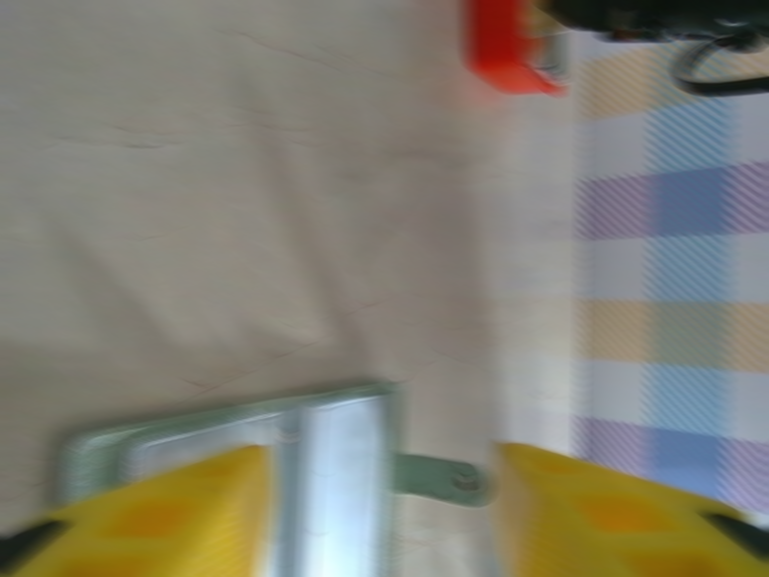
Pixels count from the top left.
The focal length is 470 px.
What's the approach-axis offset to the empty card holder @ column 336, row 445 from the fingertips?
9 cm

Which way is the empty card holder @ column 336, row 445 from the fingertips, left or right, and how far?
Left by 2 cm

